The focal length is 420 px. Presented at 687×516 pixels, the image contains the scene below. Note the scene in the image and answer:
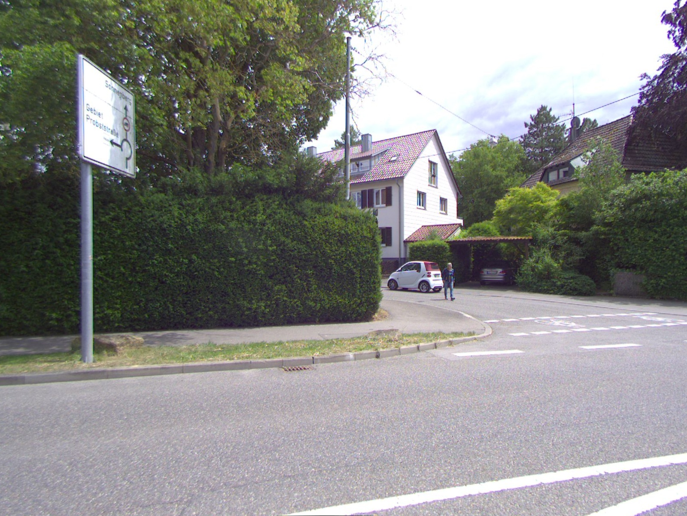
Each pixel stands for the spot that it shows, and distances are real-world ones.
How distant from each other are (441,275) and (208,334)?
11443 mm

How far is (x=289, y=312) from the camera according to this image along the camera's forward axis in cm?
1094

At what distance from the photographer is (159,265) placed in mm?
9925

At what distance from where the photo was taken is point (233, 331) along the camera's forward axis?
9.54 meters

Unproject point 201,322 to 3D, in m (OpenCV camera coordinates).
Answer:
(-3.53, 1.55, 10.37)

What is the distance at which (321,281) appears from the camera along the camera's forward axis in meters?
11.3

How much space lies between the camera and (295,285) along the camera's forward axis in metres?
11.0

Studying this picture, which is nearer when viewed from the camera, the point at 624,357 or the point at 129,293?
the point at 624,357

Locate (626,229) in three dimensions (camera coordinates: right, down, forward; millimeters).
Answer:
(13027, -1271, 19976)

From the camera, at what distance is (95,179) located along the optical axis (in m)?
10.3

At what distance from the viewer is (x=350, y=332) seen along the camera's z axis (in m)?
9.63

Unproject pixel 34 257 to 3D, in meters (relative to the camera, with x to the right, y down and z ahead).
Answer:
(-6.77, 0.00, 9.05)

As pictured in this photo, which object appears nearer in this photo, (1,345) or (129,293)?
(1,345)

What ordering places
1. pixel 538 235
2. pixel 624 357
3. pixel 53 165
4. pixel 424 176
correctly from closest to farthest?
1. pixel 624 357
2. pixel 53 165
3. pixel 538 235
4. pixel 424 176

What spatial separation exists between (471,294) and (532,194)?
9.51 meters

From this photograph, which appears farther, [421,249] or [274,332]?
[421,249]

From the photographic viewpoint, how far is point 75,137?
624 centimetres

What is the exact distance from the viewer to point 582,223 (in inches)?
916

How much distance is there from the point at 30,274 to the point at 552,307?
1558 cm

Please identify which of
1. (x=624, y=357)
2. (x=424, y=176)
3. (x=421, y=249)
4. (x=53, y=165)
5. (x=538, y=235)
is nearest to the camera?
(x=624, y=357)

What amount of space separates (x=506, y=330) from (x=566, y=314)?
4.11 m

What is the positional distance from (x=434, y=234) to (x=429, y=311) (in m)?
14.8

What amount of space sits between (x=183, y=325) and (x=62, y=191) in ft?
13.5
